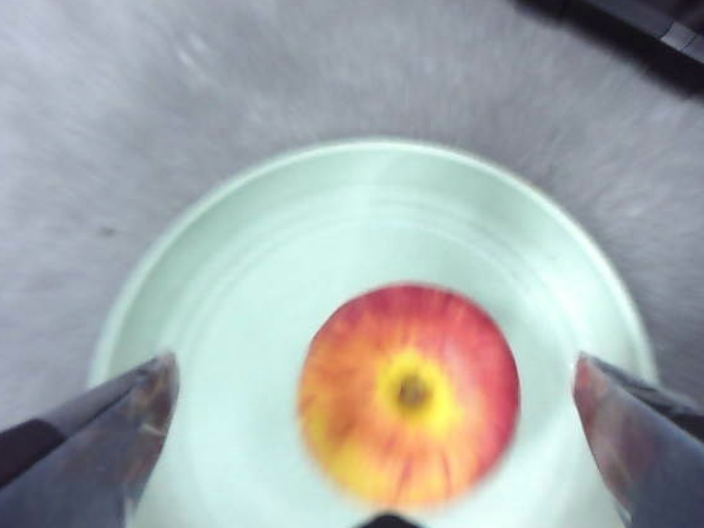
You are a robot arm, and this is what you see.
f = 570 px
Can you measure the apple at (408, 393) to the point at (44, 505) (centimetres)? Leave out the unit. 9.1
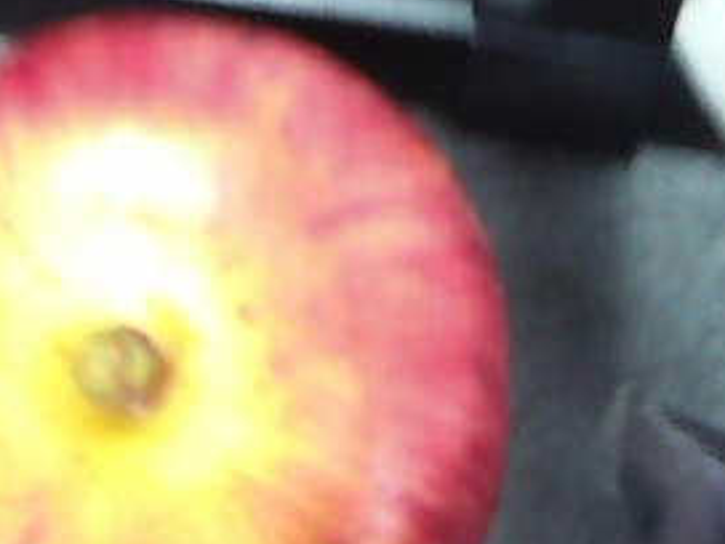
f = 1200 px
Can you measure the point at (217, 161) to the apple at (137, 380) (centimetres)? Leave out the unit. 2.0
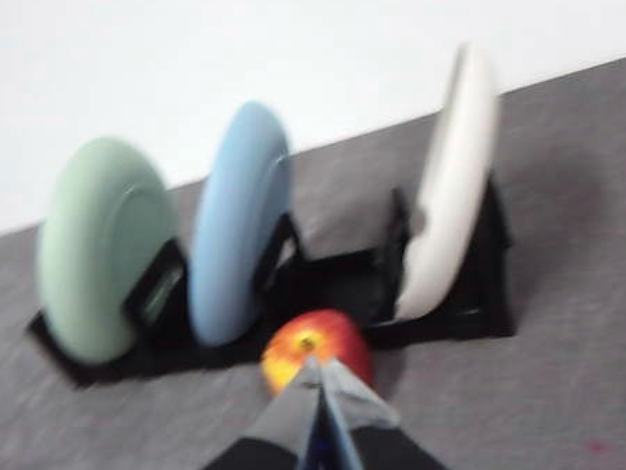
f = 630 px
Can you measure the beige plate at (451, 198) to the green plate at (105, 246) (centimetres)? Leave out the unit. 27.1
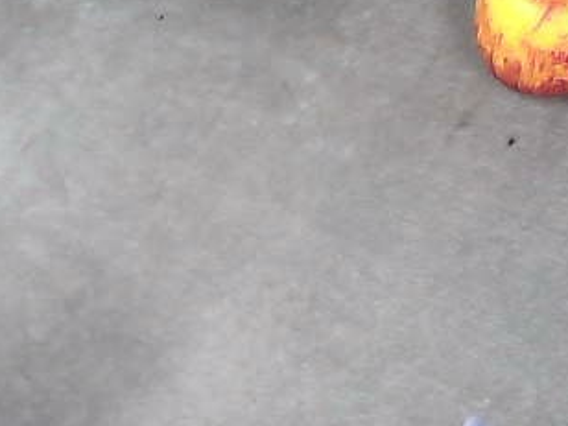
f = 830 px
Can you measure the point at (168, 71) to the counter at (185, 209) (centimetres)? Leave out the unit. 9.4
